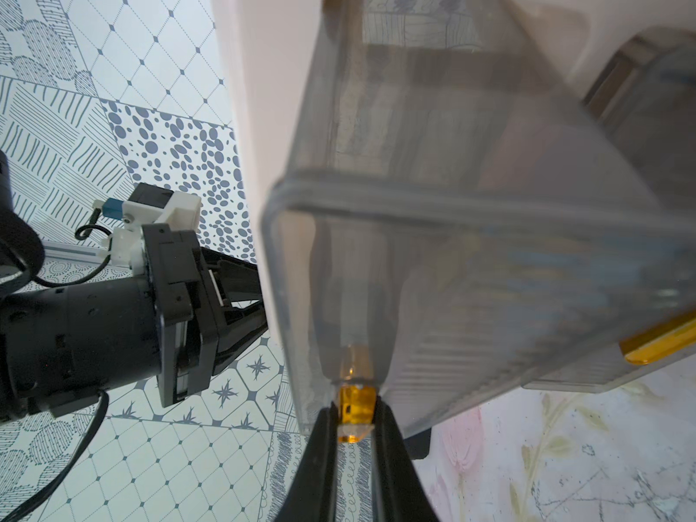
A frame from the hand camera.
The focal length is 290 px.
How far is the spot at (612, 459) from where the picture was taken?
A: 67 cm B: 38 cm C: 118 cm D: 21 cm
D
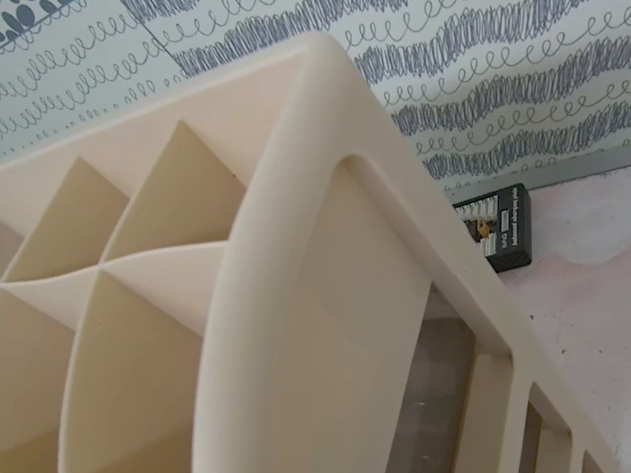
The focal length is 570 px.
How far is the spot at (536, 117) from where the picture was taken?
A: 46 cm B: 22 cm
A
